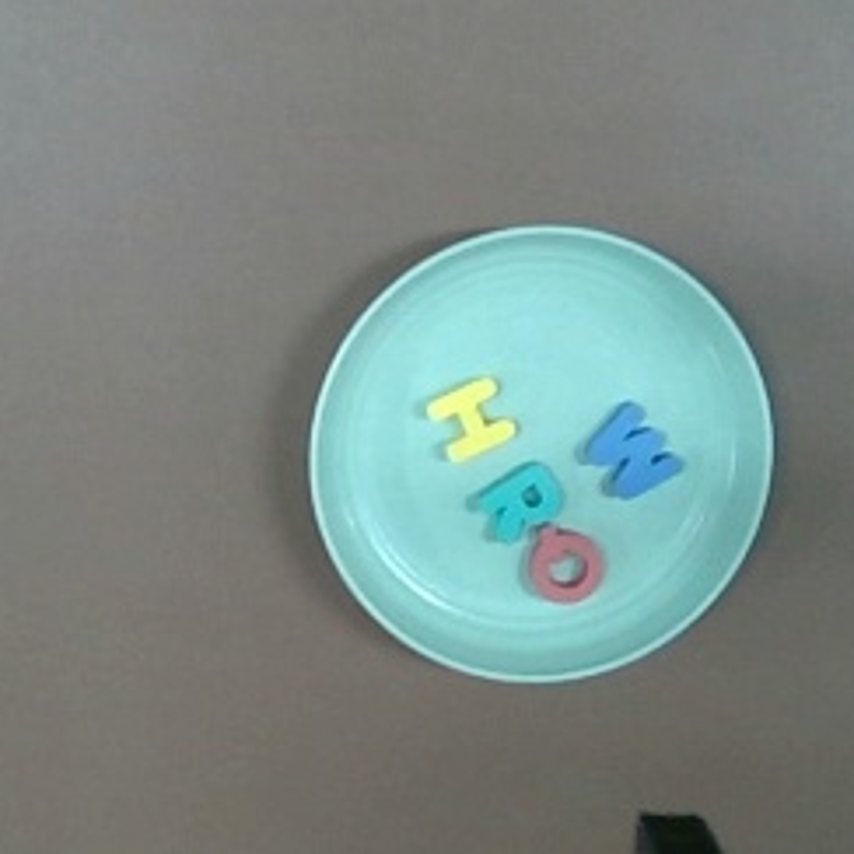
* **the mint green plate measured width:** 19.8 cm
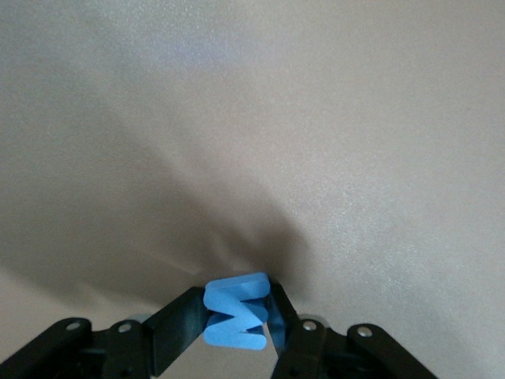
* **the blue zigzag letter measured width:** 2.4 cm
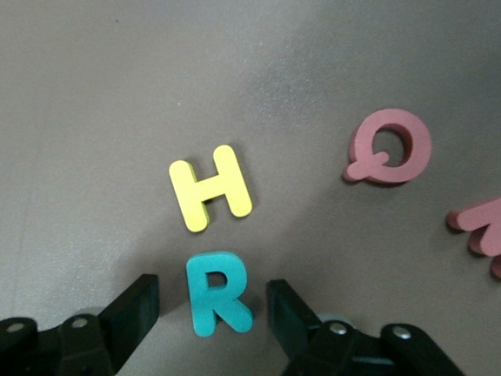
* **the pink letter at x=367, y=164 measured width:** 3.4 cm
